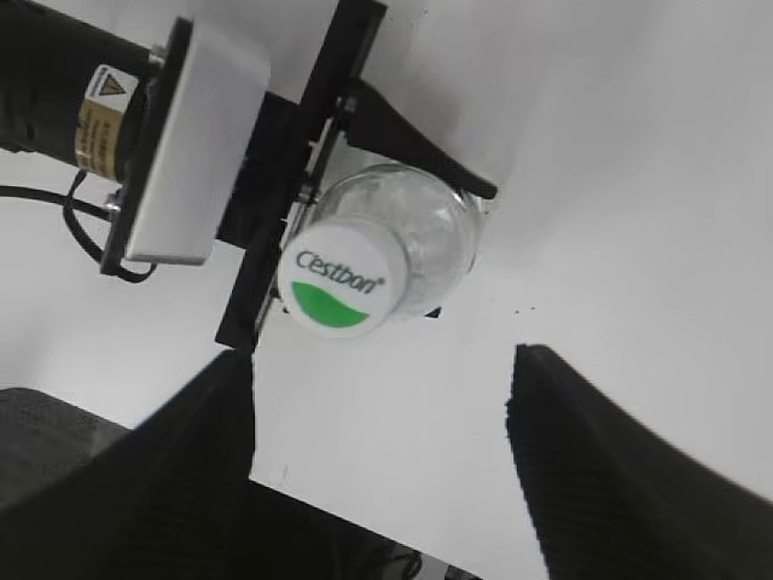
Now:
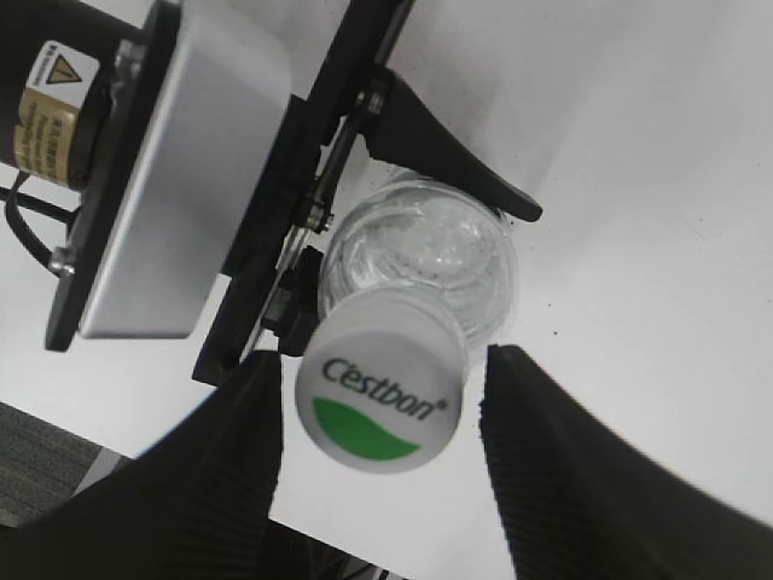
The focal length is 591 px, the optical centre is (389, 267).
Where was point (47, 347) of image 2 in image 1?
[101, 272]
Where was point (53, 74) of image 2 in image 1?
[104, 88]
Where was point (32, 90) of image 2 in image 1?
[88, 100]
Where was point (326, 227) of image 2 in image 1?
[316, 201]
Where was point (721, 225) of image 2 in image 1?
[661, 204]
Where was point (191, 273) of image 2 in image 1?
[204, 210]
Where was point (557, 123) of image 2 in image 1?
[513, 126]
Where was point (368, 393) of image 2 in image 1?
[329, 275]
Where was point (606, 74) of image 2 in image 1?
[551, 82]
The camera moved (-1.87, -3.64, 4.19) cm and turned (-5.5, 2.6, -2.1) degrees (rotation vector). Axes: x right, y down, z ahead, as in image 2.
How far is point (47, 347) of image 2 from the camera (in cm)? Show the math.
In image 1: (101, 272)
Lens distortion: small
Corrected for the turn = (101, 272) rotated by (5.5, -2.6, 2.1) degrees = (67, 203)
Parallax in y = 203 - 347 = -144 px
Pixels from centre = 203 - 267 = -64 px
Depth = (focal length * move down - pixels from centre * move ahead) / parallax = (591 * (-3.64) - (-64) * 4.19) / (-144) = (-2151.24 - (-268.16)) / (-144) = -1883.08 / (-144) = 13.1 cm
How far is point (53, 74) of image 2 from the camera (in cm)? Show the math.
In image 1: (104, 88)
Lens distortion: small
Corrected for the turn = (104, 88) rotated by (5.5, -2.6, 2.1) degrees = (67, 7)
Parallax in y = 7 - 74 = -67 px
Pixels from centre = 7 - 267 = -260 px
Depth = (focal length * move down - pixels from centre * move ahead) / parallax = (591 * (-3.64) - (-260) * 4.19) / (-67) = (-2151.24 - (-1089.4)) / (-67) = -1061.84 / (-67) = 15.8 cm
